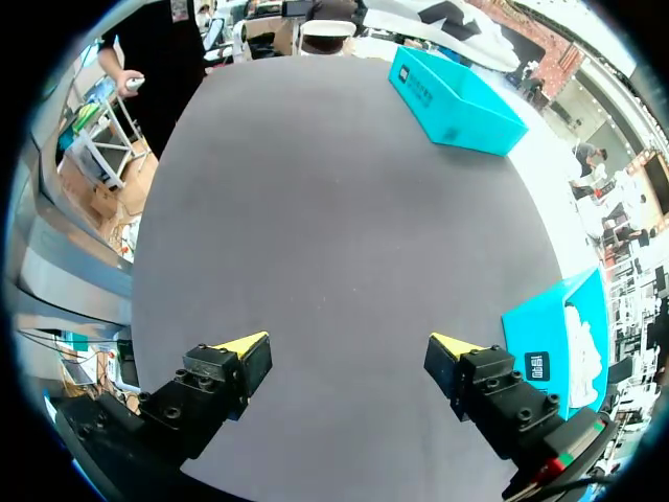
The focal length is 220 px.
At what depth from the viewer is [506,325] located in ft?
1.020

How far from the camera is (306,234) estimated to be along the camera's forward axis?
319mm

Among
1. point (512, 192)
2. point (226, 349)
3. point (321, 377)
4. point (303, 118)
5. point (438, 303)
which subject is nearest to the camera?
point (226, 349)

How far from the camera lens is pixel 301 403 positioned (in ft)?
0.779

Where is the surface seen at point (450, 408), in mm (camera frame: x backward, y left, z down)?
(-259, -157, 238)

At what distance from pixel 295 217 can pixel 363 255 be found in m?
0.119

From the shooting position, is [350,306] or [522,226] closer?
[350,306]

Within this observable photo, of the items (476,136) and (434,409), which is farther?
(476,136)

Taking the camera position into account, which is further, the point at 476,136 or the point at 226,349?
the point at 476,136

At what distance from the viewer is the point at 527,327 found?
0.860 feet

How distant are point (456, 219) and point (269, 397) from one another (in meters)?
0.427

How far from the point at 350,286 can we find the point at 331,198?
146 millimetres

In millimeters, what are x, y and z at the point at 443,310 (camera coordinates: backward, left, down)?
(-313, -146, 82)

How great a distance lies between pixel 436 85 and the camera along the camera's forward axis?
14.22 inches

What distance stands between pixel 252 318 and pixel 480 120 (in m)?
0.600

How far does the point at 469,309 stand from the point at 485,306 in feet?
0.129

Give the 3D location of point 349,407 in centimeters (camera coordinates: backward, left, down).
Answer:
(-24.5, 0.0, 20.1)

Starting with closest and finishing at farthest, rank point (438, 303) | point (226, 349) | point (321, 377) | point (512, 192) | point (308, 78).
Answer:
point (226, 349) → point (321, 377) → point (438, 303) → point (512, 192) → point (308, 78)

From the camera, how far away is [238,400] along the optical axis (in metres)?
0.069

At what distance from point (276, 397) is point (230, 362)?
0.224 meters

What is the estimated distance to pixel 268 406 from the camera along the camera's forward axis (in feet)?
0.747

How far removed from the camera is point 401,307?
30.4 cm

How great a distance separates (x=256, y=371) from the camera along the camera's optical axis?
0.090 meters
